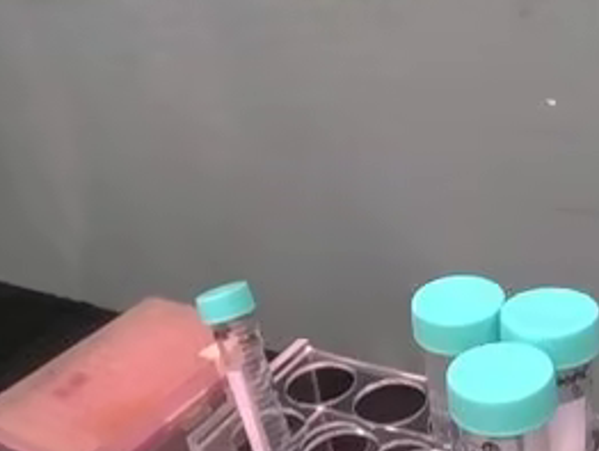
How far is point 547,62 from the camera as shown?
0.661m

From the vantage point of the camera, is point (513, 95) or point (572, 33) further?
point (513, 95)

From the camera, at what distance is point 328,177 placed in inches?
33.49

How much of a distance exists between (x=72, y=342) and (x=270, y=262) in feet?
1.234

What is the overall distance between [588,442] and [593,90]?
15.49 inches

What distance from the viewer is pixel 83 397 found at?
440mm

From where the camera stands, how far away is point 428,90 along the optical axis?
29.00 inches

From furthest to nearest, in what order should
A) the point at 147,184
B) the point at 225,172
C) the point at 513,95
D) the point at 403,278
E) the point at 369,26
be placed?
the point at 147,184, the point at 225,172, the point at 403,278, the point at 369,26, the point at 513,95

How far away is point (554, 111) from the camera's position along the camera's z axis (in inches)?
26.55

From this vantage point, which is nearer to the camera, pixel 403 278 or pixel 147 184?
pixel 403 278

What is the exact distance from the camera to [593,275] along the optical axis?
72.0 centimetres

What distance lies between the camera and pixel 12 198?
120.4 centimetres

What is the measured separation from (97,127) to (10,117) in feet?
0.500

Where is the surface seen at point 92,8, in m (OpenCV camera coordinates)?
(-0.203, -0.216, 0.937)

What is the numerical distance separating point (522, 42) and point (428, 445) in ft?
1.337

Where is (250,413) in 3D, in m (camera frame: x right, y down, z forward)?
(-0.019, 0.075, 0.360)

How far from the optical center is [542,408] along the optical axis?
26.5 centimetres

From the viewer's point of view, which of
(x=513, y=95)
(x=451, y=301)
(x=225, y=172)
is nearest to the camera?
(x=451, y=301)

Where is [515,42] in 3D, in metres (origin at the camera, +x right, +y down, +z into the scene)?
(0.163, -0.137, 0.669)

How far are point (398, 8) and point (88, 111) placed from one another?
0.437 m

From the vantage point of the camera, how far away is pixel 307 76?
2.650 ft

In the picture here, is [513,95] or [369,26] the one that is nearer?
[513,95]

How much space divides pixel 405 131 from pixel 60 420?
432mm
